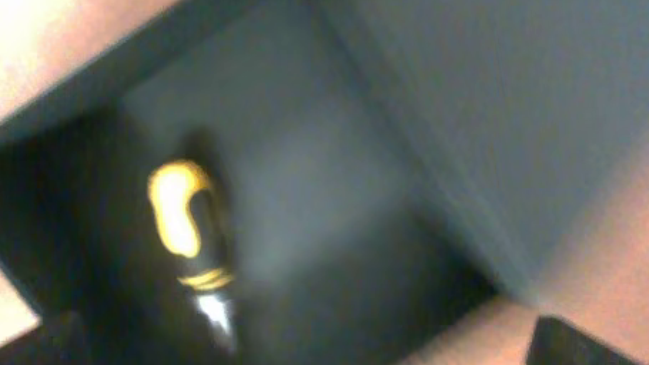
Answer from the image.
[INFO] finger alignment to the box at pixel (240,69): 3.9cm to the left and 1.4cm up
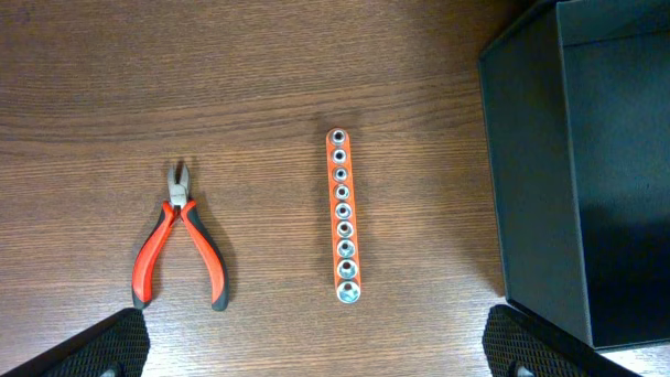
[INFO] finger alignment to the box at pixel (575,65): 18.2cm to the right and 4.7cm up
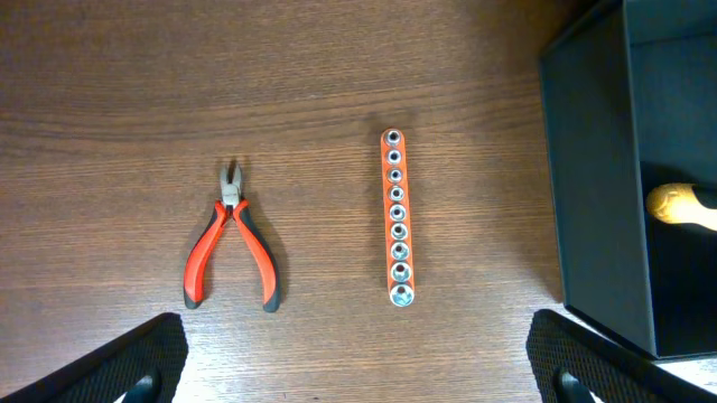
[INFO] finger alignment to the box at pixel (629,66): 13.0cm to the right and 5.5cm up
